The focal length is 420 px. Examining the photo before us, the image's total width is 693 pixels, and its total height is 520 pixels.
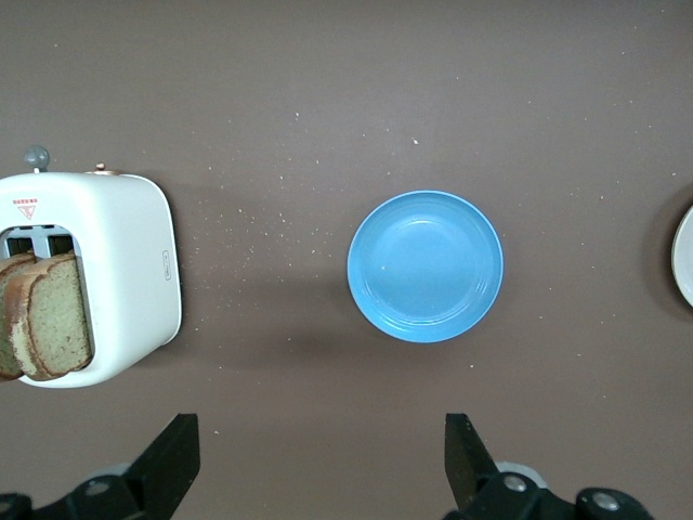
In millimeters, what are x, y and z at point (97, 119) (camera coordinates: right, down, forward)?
(-331, -190, 545)

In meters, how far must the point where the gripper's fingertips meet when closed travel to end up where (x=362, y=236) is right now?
0.389

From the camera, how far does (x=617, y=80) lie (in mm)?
513

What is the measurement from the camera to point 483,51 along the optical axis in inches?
20.24

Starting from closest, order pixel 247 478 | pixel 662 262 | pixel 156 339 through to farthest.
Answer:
1. pixel 156 339
2. pixel 662 262
3. pixel 247 478

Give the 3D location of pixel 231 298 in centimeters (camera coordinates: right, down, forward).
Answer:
(-16.4, 4.7, 57.8)

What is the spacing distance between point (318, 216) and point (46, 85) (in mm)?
393

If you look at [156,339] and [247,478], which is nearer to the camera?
[156,339]

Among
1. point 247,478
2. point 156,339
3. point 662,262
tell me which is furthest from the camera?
point 247,478

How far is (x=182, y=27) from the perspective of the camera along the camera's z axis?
20.60 inches

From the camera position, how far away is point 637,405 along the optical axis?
0.581 m

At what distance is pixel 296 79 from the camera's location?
20.80 inches

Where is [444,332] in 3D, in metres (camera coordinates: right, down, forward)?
(0.125, 0.089, 0.556)

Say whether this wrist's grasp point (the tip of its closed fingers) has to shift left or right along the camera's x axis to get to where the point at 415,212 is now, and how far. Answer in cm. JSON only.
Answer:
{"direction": "right", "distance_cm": 9.4}

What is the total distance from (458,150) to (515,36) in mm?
150

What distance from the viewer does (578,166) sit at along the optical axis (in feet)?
1.744

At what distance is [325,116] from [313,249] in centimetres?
17.2

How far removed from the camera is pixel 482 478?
11.3 cm

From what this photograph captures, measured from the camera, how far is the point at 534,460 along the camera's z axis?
0.600 meters

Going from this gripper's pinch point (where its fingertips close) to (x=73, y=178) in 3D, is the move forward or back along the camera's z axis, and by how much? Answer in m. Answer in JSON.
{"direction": "forward", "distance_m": 0.247}

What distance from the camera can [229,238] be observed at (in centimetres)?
56.5

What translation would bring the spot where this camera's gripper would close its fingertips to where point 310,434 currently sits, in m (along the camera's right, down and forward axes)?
(-0.048, 0.185, 0.443)

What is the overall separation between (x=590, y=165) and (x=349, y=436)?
49.1 cm

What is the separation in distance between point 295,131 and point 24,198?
30.0 cm

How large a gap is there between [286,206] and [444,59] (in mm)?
271

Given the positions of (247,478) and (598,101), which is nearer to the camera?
(598,101)

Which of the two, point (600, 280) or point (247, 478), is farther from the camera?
point (247, 478)
